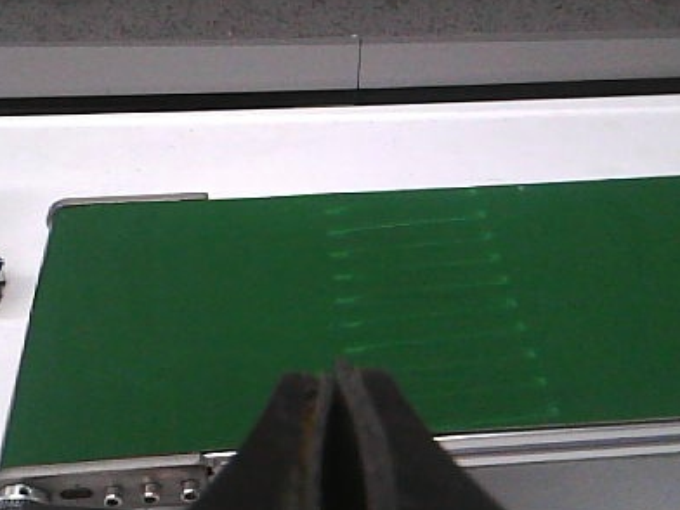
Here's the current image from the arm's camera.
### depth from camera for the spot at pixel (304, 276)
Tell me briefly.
Around 39.4 cm.

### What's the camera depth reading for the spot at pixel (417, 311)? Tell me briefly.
Around 38.0 cm.

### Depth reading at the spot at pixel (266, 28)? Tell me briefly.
It's 56.8 cm away.

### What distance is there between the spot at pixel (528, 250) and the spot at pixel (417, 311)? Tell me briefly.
Estimated: 6.9 cm.

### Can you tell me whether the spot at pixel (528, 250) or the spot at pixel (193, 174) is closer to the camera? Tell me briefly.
The spot at pixel (528, 250) is nearer.

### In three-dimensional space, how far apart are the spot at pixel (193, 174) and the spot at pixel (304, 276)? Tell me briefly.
roughly 18.9 cm

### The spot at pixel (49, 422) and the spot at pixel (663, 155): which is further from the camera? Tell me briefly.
It would be the spot at pixel (663, 155).

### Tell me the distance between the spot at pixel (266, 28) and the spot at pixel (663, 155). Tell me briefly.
The distance is about 28.1 cm.

